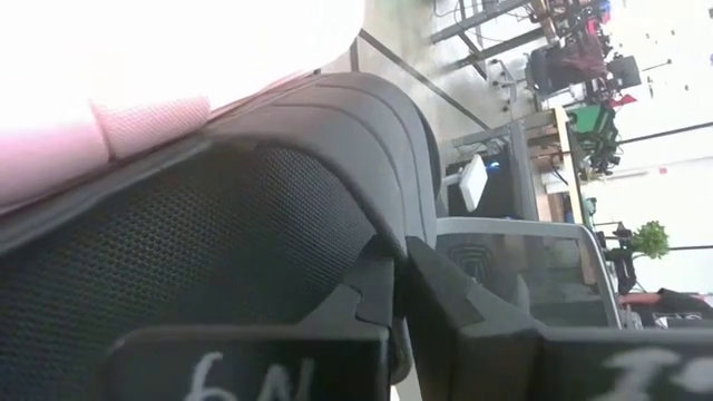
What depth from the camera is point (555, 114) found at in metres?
2.908

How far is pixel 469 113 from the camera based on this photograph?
3721mm

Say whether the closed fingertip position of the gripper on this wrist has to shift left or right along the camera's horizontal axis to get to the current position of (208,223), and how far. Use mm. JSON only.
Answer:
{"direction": "left", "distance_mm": 49}

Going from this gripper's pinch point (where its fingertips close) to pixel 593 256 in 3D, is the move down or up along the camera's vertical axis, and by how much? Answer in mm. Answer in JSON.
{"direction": "down", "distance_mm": 118}

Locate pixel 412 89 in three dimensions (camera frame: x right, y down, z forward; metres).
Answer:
(0.447, -0.873, 2.822)

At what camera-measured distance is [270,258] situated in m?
0.104

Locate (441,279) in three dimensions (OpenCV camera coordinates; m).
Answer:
(0.018, 0.016, 0.076)

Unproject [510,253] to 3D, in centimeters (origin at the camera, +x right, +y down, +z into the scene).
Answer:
(45.5, 15.2, 105.7)

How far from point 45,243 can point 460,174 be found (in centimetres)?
124.7

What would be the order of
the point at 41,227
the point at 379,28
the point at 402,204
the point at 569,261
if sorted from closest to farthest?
the point at 41,227 → the point at 402,204 → the point at 569,261 → the point at 379,28

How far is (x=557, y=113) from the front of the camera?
284.9cm

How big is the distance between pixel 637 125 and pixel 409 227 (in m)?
4.204

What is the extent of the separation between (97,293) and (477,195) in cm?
122.6

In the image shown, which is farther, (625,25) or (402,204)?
(625,25)

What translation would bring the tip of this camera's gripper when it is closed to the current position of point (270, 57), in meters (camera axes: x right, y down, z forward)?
(-0.041, -0.070, 0.020)

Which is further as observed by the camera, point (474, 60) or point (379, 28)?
point (474, 60)

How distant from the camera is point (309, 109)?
112 millimetres

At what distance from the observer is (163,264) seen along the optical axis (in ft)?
0.289

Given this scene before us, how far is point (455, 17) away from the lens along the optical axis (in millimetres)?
3407

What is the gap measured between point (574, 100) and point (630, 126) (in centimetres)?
57.3

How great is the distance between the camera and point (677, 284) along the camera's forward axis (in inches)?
115.66

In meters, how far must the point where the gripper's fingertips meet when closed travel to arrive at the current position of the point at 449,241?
1.115

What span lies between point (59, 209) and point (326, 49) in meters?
0.117

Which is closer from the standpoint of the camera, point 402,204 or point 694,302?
point 402,204

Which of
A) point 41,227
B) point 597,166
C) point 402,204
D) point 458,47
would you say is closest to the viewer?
point 41,227

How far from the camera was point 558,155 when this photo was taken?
2.951m

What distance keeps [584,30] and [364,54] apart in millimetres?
2427
